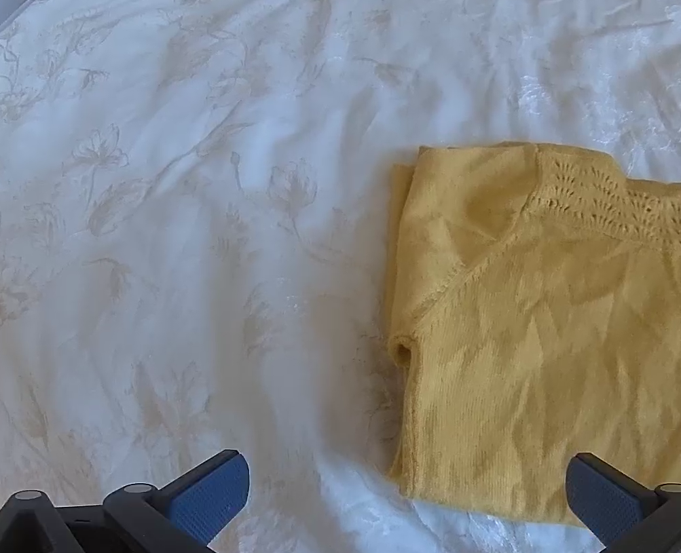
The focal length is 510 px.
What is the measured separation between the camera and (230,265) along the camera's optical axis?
32.5 centimetres

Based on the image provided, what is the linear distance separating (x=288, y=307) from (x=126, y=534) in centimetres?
22.5

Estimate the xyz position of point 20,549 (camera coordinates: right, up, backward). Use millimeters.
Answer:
(-65, -49, -73)

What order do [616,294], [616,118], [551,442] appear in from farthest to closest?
1. [616,118]
2. [616,294]
3. [551,442]

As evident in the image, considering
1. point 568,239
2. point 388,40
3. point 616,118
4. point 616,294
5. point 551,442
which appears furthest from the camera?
point 388,40

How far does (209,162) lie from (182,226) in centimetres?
6.1

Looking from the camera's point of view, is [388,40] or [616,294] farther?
[388,40]

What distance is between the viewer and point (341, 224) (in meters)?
0.33

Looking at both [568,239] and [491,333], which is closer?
[491,333]

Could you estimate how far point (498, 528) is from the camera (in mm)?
225

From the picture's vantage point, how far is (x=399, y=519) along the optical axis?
233mm

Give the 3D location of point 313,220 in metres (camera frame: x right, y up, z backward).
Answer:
(-0.019, 0.038, -0.338)

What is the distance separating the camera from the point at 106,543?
0.270 ft

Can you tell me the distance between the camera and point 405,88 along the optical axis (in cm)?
39.7

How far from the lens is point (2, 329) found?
0.30m

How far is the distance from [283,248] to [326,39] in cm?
23.9

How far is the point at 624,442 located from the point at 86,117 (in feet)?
1.67

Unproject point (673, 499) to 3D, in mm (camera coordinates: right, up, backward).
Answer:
(65, -43, -77)

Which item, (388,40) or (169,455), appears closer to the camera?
(169,455)

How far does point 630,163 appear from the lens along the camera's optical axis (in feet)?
1.09

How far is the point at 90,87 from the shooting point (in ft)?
1.48

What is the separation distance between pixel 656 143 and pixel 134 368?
16.40 inches

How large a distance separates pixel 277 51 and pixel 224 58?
51 mm
